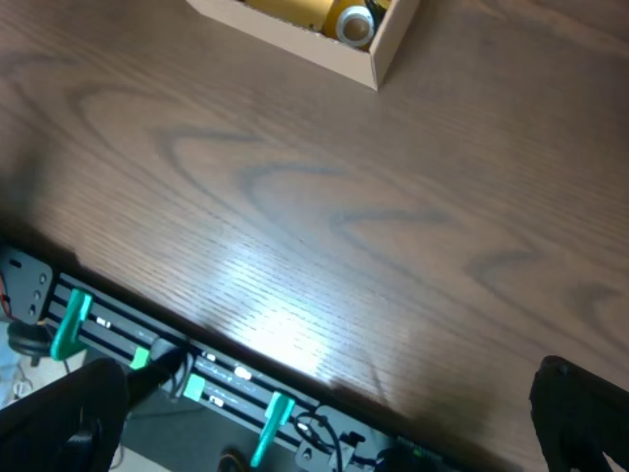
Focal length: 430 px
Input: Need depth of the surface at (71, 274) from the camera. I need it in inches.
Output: 17.8
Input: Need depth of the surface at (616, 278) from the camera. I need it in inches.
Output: 14.6
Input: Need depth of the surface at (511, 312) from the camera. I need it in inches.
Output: 15.3
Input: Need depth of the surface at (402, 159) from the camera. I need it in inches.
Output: 15.5
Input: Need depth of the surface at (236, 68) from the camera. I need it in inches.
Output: 16.3
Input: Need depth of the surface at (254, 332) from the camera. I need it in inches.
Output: 17.1
